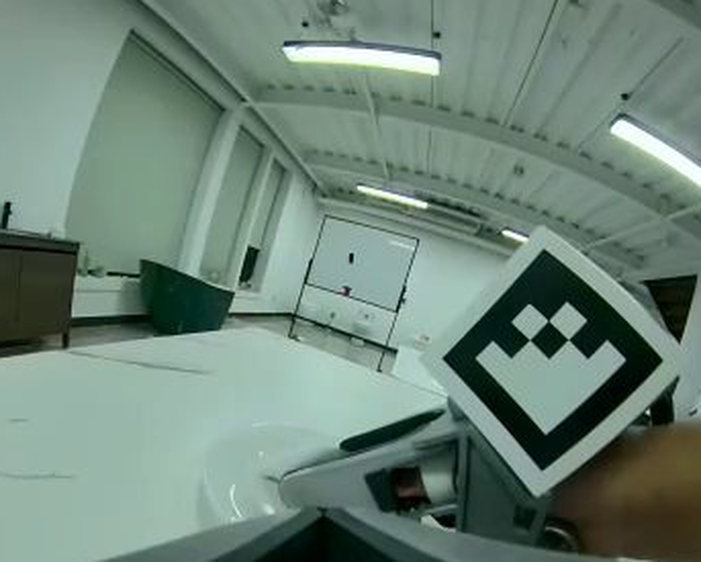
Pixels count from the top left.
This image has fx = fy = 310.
How much further from the camera does point 266,107 appear to be than point 483,97 in feet?

2.9

What is the Euclidean distance between point 483,97 and point 207,137 in feet?

9.6

which is deeper point 109,340 or point 207,137

point 207,137

Compute the depth of point 152,336 in camera coordinates. Use feet.

8.2

